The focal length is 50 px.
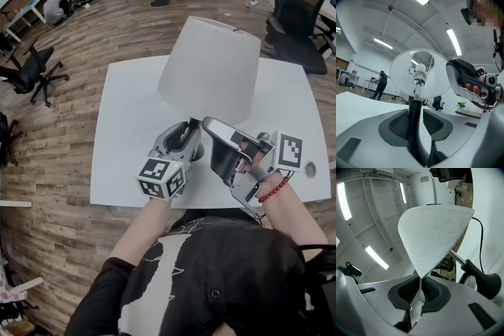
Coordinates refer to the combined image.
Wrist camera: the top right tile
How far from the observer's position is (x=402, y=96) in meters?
2.181

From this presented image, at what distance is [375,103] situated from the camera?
0.889 ft

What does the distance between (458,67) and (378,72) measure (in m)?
4.360

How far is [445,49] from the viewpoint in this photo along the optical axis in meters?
2.355

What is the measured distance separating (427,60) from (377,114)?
4165 mm

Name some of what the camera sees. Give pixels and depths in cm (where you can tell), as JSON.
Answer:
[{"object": "person", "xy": [380, 84], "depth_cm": 179.4}, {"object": "shade", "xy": [404, 75]}]

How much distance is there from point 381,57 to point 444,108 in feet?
18.651

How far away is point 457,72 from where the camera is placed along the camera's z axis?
0.091 meters

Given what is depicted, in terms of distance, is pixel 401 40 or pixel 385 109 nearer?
pixel 385 109

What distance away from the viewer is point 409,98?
1.495 metres

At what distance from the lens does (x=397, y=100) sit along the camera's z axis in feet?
9.999

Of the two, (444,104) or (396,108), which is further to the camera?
(444,104)

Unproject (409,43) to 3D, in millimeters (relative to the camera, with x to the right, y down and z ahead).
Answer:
(-588, -2470, 2448)

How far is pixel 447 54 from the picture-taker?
261.9cm

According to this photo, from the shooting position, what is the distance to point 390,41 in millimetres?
2157

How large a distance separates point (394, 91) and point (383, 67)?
7.298 feet

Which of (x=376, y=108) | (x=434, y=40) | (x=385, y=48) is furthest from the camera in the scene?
(x=385, y=48)

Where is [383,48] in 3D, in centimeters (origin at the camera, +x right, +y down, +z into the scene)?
(-260.5, -262.4, 256.7)
